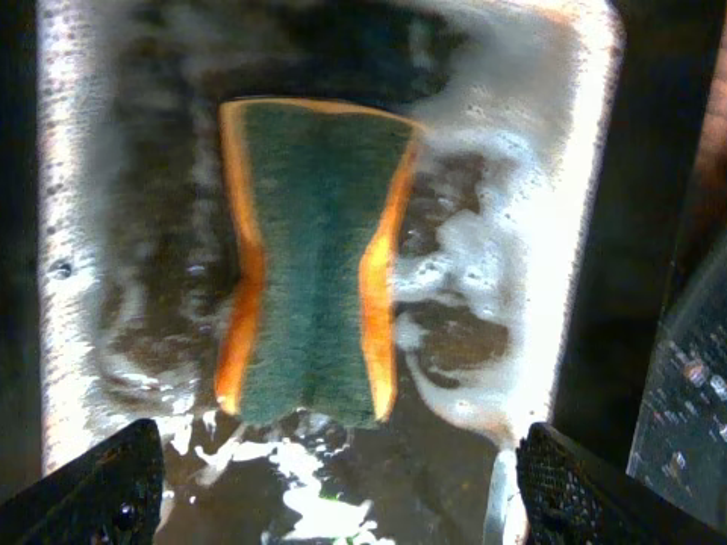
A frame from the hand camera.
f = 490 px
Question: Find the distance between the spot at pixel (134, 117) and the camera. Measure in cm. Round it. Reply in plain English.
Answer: The distance between the lens and the spot at pixel (134, 117) is 14 centimeters.

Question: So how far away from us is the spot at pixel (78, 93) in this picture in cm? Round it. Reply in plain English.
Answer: The estimated depth of the spot at pixel (78, 93) from the camera is 14 centimeters.

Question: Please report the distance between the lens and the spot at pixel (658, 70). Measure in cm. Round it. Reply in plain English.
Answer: The distance between the lens and the spot at pixel (658, 70) is 15 centimeters.

